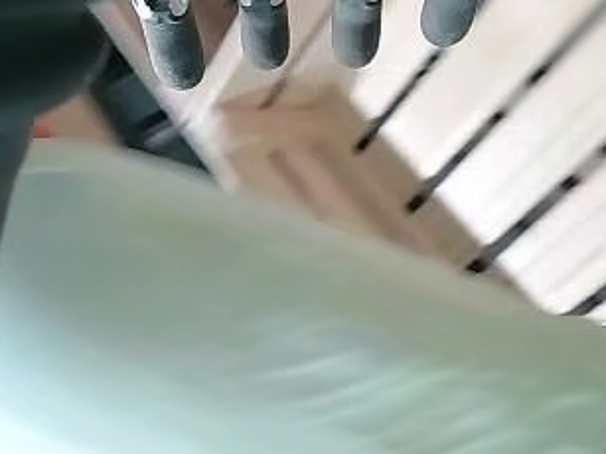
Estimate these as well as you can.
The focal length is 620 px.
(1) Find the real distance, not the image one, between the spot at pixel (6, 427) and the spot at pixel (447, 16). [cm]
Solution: 14.5cm
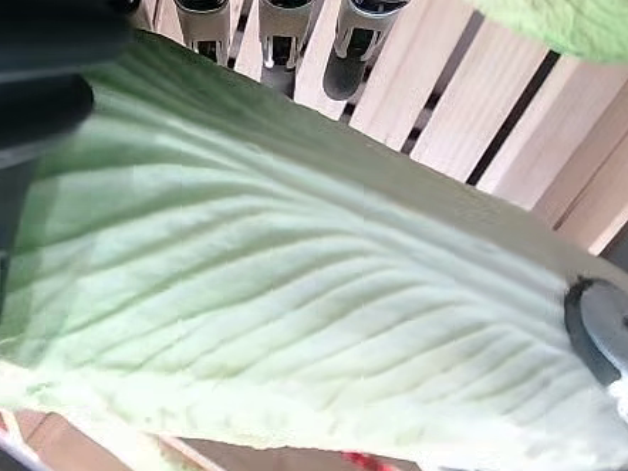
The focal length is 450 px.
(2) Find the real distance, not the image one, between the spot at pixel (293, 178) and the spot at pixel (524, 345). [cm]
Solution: 7.2cm
